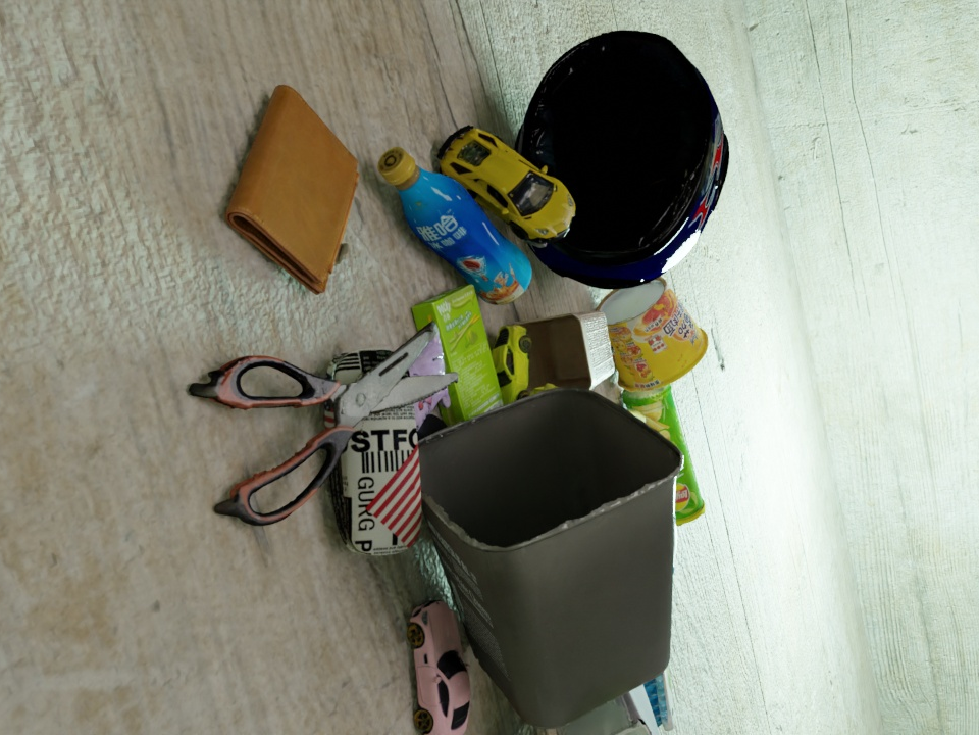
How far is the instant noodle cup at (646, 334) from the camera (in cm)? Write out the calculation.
Edges: (639, 285), (668, 385)
Actual span across the view: about 14.2 cm
Span in the image = sqrt((668 - 639)^2 + (385 - 285)^2) = 104 px
Focal length: about 940 px
Distance = focal length * actual span / span in the image = 940 * 14.2 / 104 = 128.3 cm
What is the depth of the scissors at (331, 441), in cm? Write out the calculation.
Edges: (188, 387), (435, 336)
Actual span across the view: about 18.4 cm
Span in the image = sqrt((435 - 188)^2 + (387 - 336)^2) = 252 px
Distance = focal length * actual span / span in the image = 940 * 18.4 / 252 = 68.6 cm
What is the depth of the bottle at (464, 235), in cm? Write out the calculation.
Edges: (382, 154), (522, 294)
Actual span across the view: about 19.1 cm
Span in the image = sqrt((522 - 382)^2 + (294 - 154)^2) = 198 px
Distance = focal length * actual span / span in the image = 940 * 19.1 / 198 = 90.7 cm
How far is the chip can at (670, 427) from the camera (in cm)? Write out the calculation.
Edges: (646, 390), (684, 523)
Actual span across the view: about 20.0 cm
Span in the image = sqrt((684 - 646)^2 + (523 - 390)^2) = 138 px
Distance = focal length * actual span / span in the image = 940 * 20.0 / 138 = 136.2 cm
